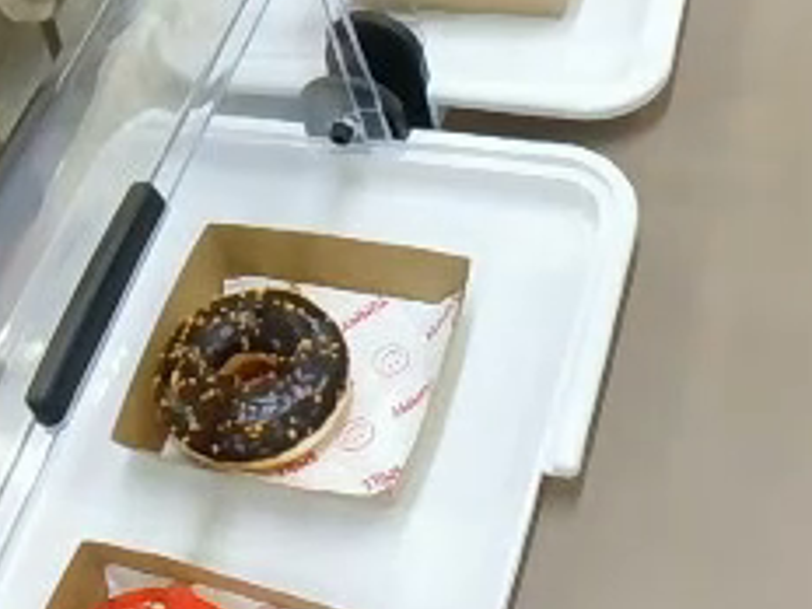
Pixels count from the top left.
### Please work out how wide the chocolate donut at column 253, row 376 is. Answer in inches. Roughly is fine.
4 inches

